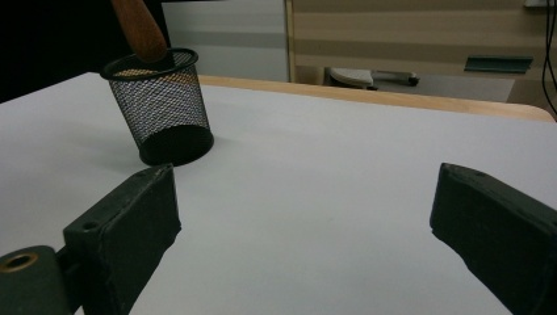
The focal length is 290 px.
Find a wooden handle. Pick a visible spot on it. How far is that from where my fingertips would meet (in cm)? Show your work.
Where the fingertips would meet: at (300, 173), depth: about 11.2 cm
Wooden handle: at (138, 24), depth: about 23.3 cm
Ahead = object depth - fingertip depth = 23.3 - 11.2 = 12.1 cm
Right of the fingertips: about -12.3 cm
Down from the fingertips: about -11.6 cm
Straight-line distance = sqrt(ahead^2 + right^2 + down^2) = sqrt(12.1^2 + (-12.3)^2 + (-11.6)^2) = 20.8 cm
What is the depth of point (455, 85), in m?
1.904
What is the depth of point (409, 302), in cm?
16.4
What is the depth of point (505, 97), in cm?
169.9
